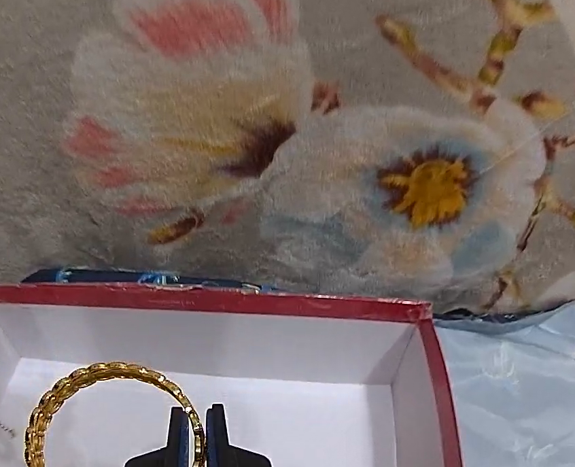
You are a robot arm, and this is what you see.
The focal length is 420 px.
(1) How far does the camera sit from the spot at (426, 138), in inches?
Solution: about 10.4 inches
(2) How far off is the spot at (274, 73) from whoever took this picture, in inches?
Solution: about 9.6 inches
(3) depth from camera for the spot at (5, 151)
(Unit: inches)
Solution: about 10.9 inches
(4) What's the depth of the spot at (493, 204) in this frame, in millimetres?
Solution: about 291 millimetres
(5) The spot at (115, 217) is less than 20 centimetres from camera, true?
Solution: no
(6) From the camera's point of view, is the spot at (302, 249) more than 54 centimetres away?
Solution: no
